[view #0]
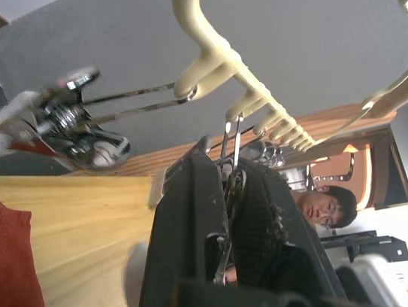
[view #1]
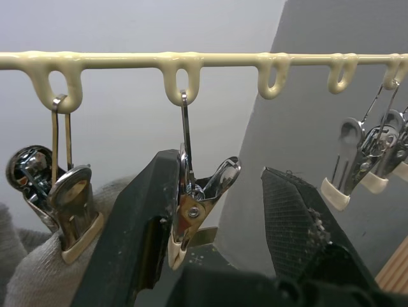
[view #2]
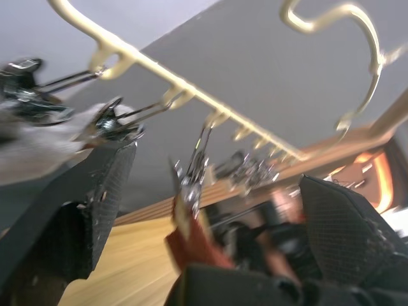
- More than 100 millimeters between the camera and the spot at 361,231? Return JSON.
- {"value": false}
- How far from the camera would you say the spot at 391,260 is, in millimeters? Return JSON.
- {"value_mm": 60}
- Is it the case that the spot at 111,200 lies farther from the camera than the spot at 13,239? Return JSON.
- {"value": true}
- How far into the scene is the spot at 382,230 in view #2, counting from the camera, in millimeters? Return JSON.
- {"value_mm": 66}
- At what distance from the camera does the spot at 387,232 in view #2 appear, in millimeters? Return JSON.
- {"value_mm": 65}
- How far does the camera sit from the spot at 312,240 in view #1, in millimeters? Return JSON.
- {"value_mm": 66}
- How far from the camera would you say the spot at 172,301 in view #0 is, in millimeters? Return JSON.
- {"value_mm": 52}
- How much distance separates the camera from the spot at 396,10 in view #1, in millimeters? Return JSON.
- {"value_mm": 543}
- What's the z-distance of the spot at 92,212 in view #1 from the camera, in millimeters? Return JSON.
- {"value_mm": 108}
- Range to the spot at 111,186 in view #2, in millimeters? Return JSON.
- {"value_mm": 76}
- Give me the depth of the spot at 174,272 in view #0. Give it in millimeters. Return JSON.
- {"value_mm": 62}
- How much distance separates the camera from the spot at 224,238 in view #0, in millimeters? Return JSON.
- {"value_mm": 63}
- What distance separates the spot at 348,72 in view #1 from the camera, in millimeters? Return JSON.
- {"value_mm": 137}
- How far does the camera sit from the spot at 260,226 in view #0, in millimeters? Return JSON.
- {"value_mm": 70}
